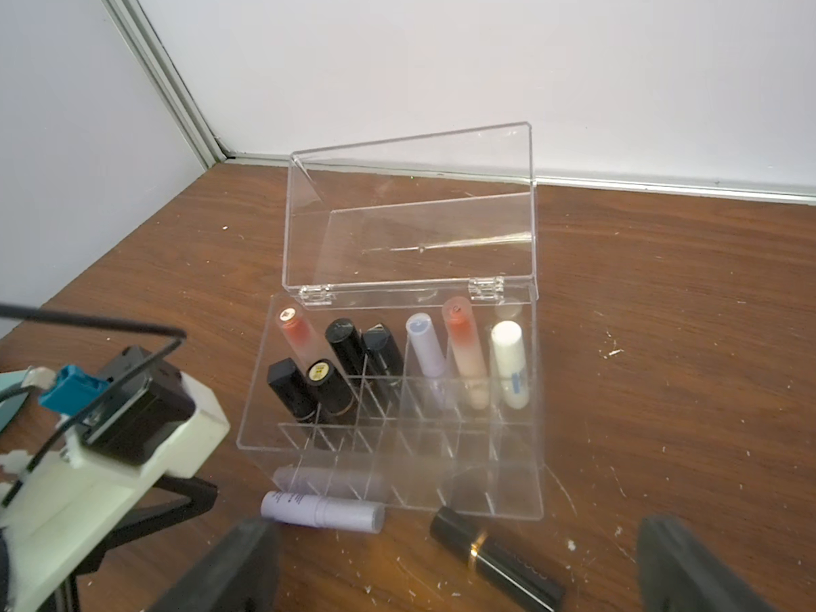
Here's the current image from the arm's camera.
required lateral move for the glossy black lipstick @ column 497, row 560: right
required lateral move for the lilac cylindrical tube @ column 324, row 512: left
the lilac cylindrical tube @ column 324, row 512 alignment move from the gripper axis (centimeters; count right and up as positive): -7, -17
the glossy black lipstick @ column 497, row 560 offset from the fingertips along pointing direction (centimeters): 10
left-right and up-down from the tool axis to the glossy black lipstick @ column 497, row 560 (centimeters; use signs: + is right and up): 3, -16
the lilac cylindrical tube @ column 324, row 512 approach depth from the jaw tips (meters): 0.14
